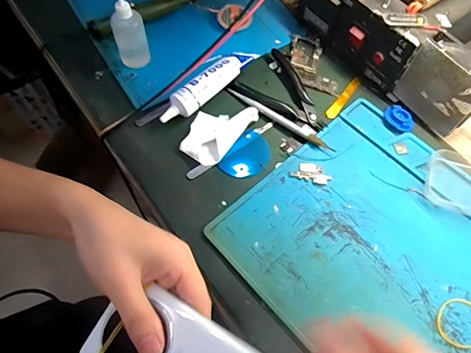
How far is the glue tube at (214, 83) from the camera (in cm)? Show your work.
Opposite edges: (160, 121), (244, 53)
Actual size ~ 12.6 cm
Apparent size = sqrt((244 - 160)**2 + (121 - 53)**2) = 108 px
Focal length ~ 370 px
Distance from the camera = focal length * actual size / apparent size = 370 * 12.6 / 108 = 43.2 cm
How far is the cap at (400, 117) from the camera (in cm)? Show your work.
Opposite edges: (383, 119), (413, 119)
Actual size ~ 3.4 cm
Apparent size = 413 - 383 = 30 px
Distance from the camera = focal length * actual size / apparent size = 370 * 3.4 / 30 = 41.9 cm
